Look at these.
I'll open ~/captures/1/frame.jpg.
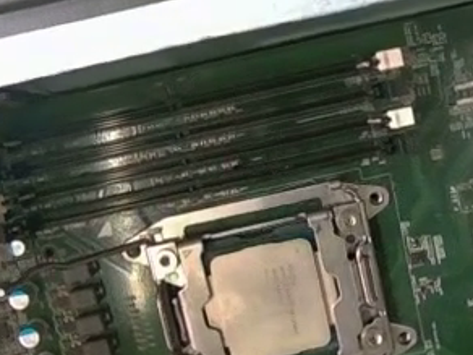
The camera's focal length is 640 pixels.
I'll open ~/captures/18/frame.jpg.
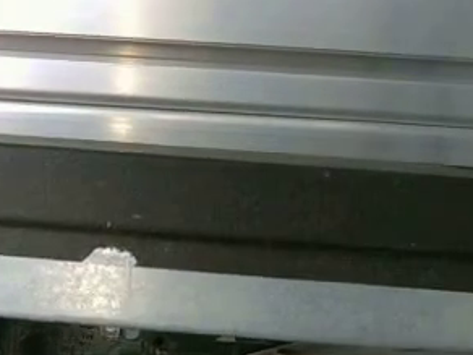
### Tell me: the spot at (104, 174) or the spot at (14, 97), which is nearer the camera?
the spot at (104, 174)

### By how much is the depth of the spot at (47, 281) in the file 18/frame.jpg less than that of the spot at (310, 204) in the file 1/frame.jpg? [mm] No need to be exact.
172 millimetres

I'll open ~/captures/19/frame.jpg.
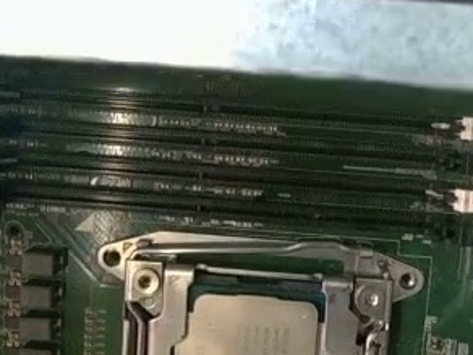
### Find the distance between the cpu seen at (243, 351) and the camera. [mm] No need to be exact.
203 millimetres

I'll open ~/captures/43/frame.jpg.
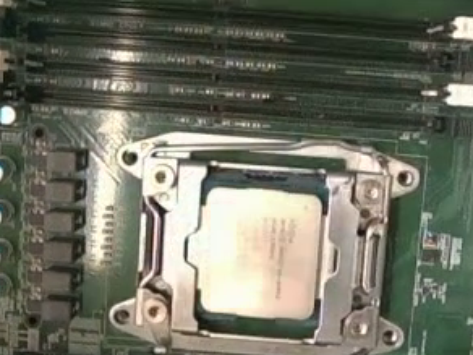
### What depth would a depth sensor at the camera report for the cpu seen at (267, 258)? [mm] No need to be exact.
218 millimetres

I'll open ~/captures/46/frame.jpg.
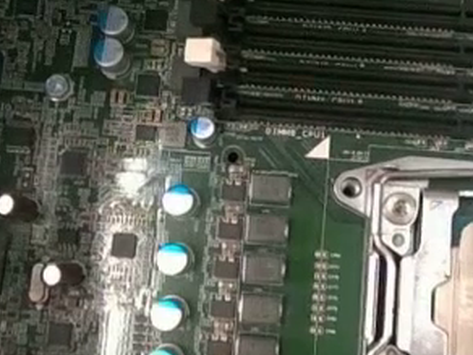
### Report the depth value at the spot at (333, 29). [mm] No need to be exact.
178 millimetres

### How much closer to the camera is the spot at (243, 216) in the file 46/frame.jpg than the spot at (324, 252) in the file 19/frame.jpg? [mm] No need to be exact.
28 millimetres

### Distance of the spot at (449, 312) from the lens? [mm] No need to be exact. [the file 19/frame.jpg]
203 millimetres

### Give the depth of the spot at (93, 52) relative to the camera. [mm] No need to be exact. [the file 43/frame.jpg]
222 millimetres

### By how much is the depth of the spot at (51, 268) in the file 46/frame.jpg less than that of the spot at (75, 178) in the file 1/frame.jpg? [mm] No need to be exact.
84 millimetres

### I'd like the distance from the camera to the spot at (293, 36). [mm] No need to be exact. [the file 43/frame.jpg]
215 millimetres

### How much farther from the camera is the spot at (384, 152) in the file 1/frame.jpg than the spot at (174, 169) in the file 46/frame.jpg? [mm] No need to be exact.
60 millimetres

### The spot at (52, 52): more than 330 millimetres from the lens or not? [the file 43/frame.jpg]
no

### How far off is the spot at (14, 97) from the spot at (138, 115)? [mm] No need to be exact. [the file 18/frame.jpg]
48 millimetres

